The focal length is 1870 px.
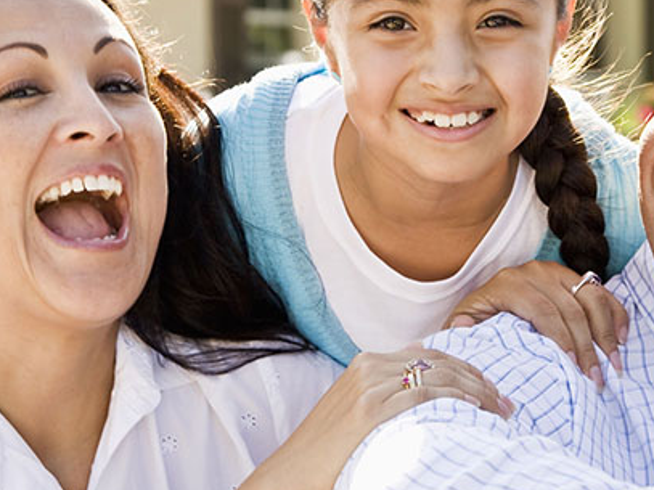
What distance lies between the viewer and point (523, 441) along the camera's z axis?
238cm

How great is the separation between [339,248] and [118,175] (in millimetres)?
830

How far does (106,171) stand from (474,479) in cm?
83

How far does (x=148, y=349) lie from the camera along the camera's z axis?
301 cm

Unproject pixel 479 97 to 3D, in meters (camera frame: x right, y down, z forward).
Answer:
(0.27, -0.26, 3.31)

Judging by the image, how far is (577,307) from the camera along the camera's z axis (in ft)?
9.93

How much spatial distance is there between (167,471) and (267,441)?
0.60 feet

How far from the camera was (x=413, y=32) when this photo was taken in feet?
11.0

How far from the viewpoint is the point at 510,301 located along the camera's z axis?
3061mm

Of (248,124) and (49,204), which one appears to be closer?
(49,204)

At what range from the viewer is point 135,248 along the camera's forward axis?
2825mm

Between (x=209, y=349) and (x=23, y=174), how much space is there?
499 mm

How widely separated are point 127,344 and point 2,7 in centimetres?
55

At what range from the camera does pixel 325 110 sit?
12.3ft

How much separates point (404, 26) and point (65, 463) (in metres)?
1.01

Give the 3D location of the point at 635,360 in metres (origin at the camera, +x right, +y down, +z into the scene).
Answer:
(0.50, 0.19, 3.00)

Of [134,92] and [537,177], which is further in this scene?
[537,177]

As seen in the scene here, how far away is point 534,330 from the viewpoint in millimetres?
2945

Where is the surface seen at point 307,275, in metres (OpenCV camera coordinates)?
(-0.04, 0.06, 3.52)

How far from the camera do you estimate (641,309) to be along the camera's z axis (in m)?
3.07
